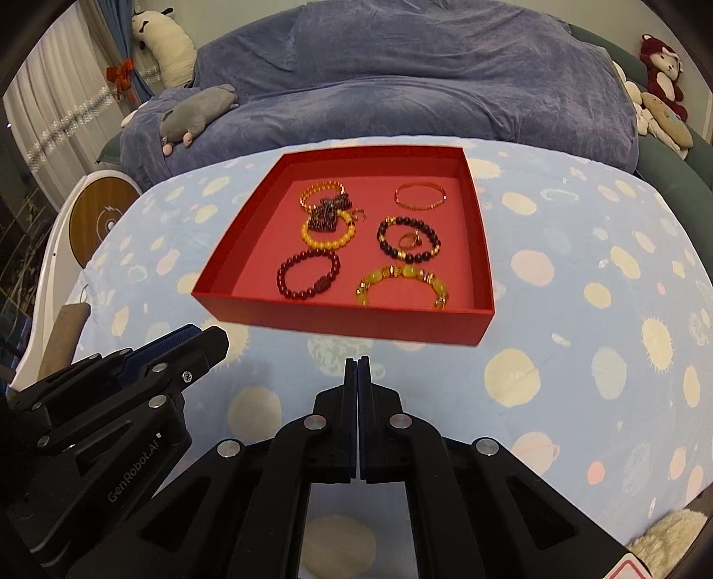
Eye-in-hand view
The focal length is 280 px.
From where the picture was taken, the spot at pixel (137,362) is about 10.0 centimetres away.
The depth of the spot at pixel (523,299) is 21.2 centimetres.
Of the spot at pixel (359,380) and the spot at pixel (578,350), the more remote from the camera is the spot at pixel (578,350).
